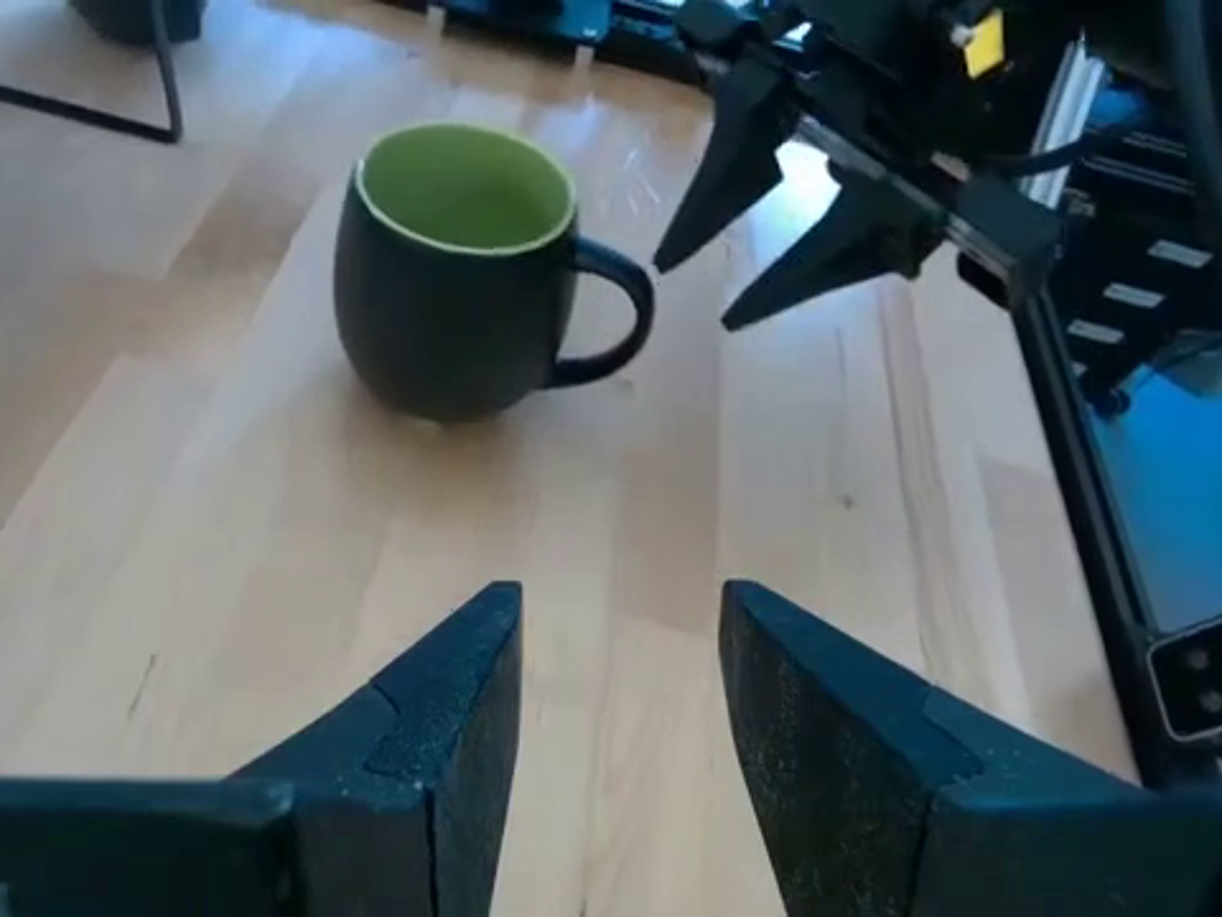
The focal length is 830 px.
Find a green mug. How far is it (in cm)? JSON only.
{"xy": [462, 268], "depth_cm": 29.2}
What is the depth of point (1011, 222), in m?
0.27
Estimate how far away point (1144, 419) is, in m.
1.72
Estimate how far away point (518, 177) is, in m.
0.34
